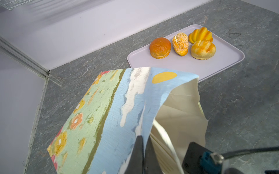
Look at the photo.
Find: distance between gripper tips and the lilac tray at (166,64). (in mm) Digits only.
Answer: 349
